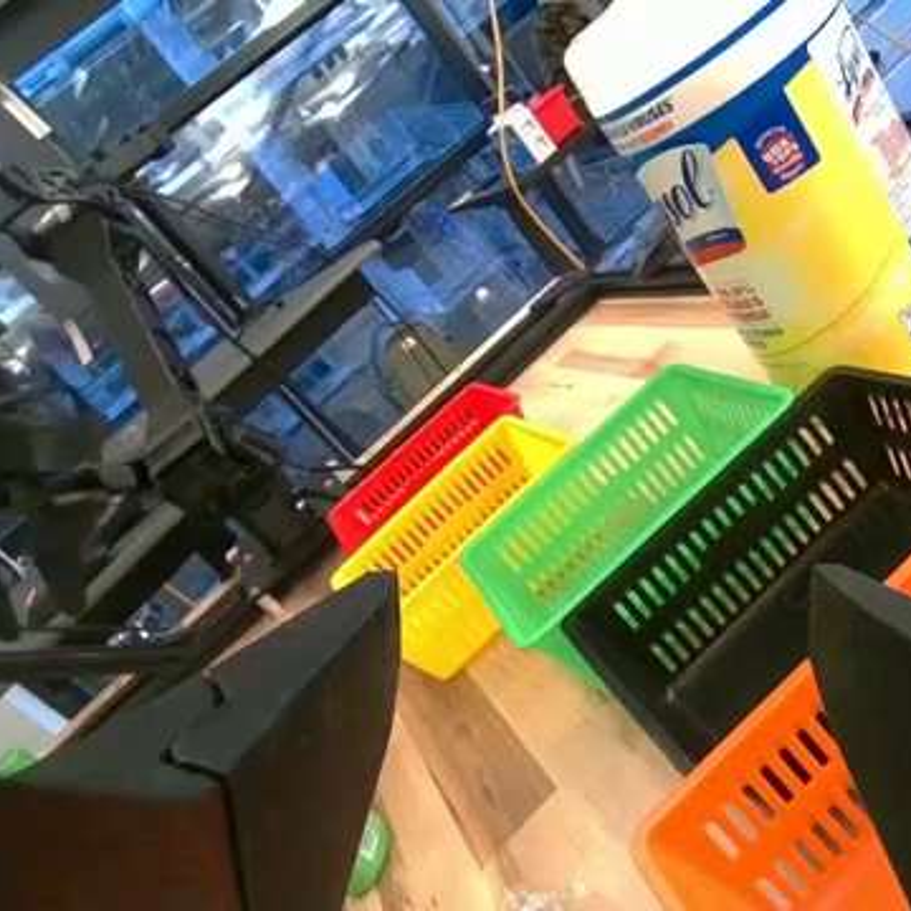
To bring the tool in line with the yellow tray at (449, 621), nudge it left.
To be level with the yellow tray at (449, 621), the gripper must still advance 28 cm.
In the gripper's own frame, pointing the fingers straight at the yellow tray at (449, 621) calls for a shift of 6 cm left and 18 cm down.
